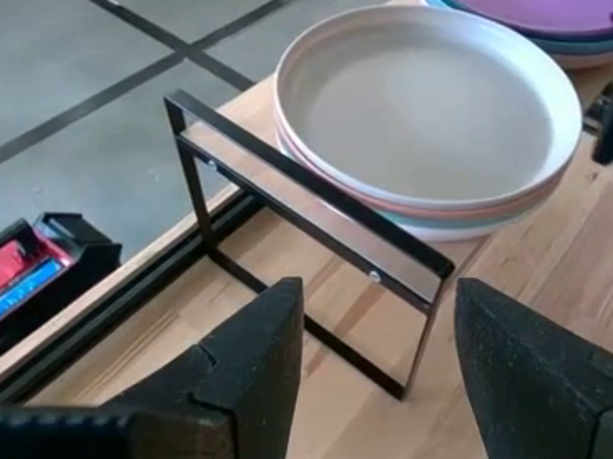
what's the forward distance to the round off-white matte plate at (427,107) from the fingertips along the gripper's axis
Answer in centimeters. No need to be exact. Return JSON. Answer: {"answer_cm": 27}
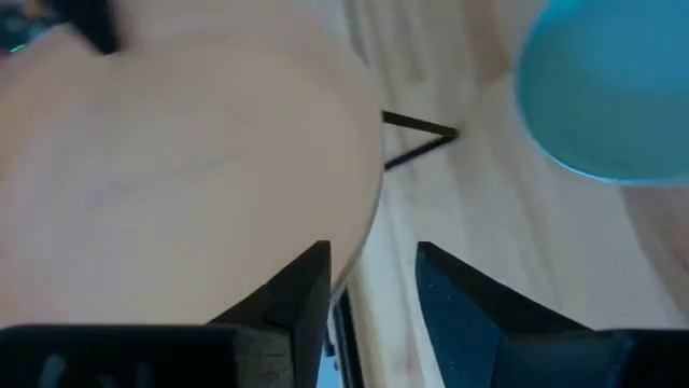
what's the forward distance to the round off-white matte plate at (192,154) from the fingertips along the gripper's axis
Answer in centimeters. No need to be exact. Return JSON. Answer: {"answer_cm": 5}
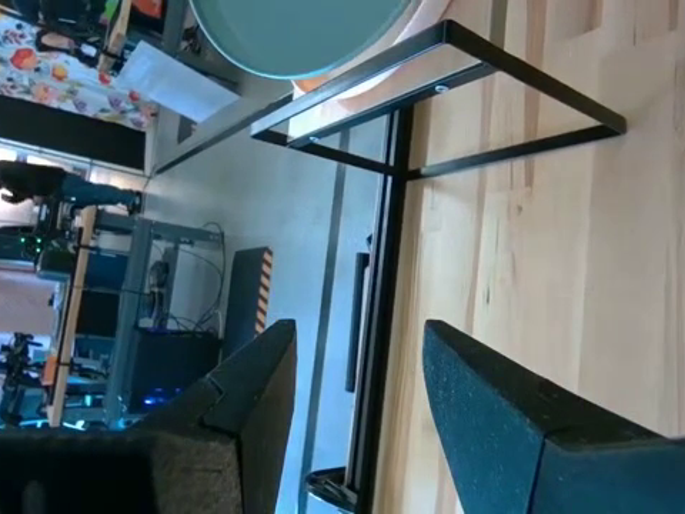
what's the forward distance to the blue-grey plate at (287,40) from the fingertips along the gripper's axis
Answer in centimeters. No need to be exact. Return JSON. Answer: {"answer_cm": 23}
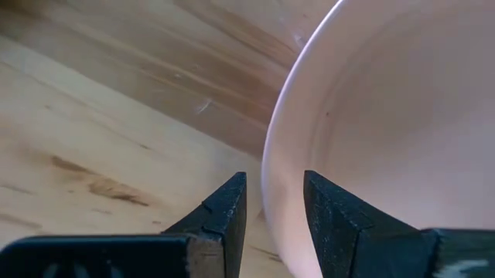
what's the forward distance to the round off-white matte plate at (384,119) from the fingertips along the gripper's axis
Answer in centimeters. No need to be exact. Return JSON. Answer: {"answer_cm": 2}
